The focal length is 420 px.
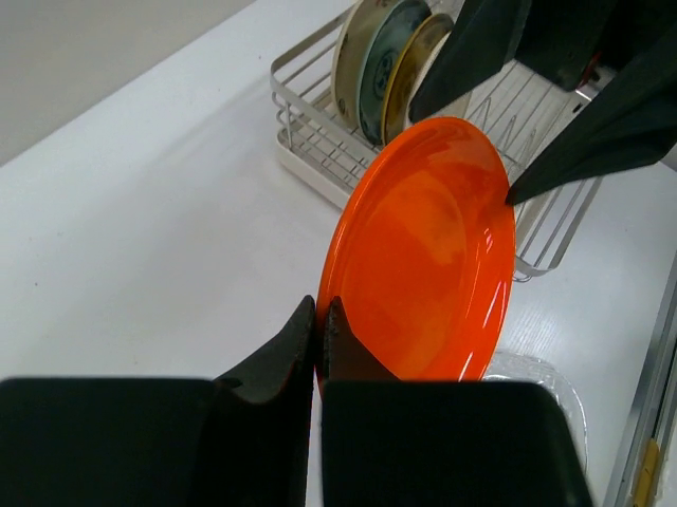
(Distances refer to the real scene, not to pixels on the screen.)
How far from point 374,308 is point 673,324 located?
1.721ft

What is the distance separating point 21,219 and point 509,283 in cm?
45.6

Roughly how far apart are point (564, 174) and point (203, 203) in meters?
0.37

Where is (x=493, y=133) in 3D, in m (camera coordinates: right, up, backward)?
(0.208, 0.166, -0.555)

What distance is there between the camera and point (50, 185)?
43.4 cm

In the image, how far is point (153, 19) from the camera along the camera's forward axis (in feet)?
1.58

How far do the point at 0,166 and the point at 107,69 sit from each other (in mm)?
155

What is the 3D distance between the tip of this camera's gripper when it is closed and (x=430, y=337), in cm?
8.5

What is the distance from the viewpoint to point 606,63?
0.21 metres

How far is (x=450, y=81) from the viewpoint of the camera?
0.683 ft

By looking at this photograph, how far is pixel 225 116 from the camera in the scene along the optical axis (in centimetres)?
51.4

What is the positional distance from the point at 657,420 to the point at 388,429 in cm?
57.1

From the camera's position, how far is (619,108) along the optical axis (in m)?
0.15

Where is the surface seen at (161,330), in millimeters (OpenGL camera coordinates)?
(-169, -69, -395)

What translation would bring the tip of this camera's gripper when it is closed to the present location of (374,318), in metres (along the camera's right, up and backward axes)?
(0.022, -0.010, -0.032)

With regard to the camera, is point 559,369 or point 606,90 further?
point 559,369

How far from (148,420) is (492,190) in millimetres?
207

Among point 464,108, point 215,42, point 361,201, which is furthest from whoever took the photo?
point 215,42

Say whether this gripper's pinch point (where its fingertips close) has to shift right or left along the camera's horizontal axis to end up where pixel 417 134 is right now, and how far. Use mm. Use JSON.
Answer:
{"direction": "right", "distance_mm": 36}

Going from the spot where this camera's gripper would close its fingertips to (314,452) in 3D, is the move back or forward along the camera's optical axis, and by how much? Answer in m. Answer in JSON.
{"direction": "back", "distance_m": 0.095}

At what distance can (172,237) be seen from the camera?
0.44 meters

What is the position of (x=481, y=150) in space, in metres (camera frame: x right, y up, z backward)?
(0.067, 0.050, -0.194)

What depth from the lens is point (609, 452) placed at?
0.43 m

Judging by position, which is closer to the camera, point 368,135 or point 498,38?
point 498,38

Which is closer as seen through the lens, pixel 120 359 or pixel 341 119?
pixel 120 359

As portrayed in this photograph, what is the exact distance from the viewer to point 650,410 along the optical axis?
17.99 inches

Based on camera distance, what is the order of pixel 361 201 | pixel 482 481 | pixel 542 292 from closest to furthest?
pixel 482 481
pixel 361 201
pixel 542 292
